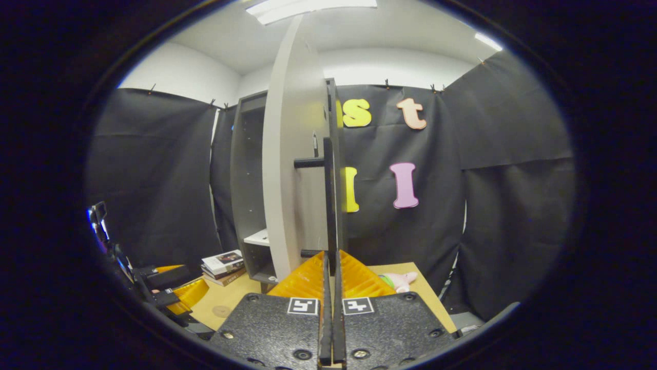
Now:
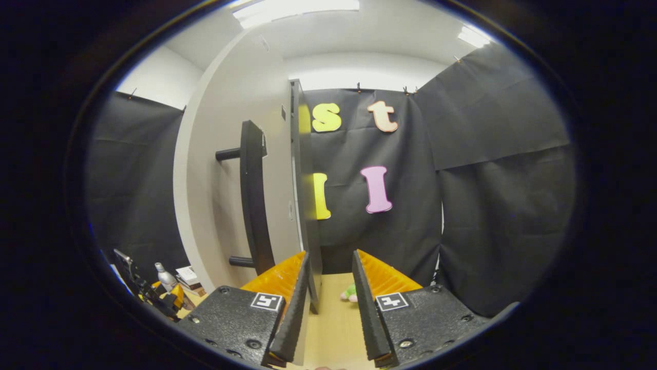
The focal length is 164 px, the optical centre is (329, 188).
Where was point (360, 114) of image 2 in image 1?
[389, 111]
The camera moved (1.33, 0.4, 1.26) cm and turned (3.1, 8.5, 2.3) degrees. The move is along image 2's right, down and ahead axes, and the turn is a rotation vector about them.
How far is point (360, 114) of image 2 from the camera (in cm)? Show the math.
Same point in image 1: (389, 111)
Lens distortion: too large to triangulate
Depth by eye ≈ 38.8 cm
